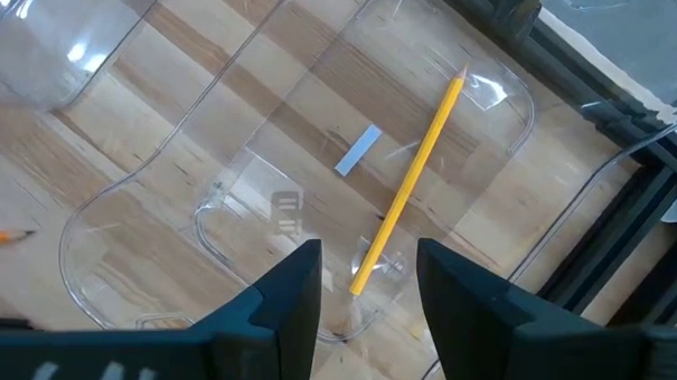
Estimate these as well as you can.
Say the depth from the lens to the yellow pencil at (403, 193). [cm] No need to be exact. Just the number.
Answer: 25
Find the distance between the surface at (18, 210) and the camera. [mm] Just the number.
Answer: 252
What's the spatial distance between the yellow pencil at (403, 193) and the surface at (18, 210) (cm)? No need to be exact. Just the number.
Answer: 27
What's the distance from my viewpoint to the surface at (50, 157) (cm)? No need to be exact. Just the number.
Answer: 25
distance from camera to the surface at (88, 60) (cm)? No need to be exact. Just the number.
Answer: 25
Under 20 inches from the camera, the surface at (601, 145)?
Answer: Yes.
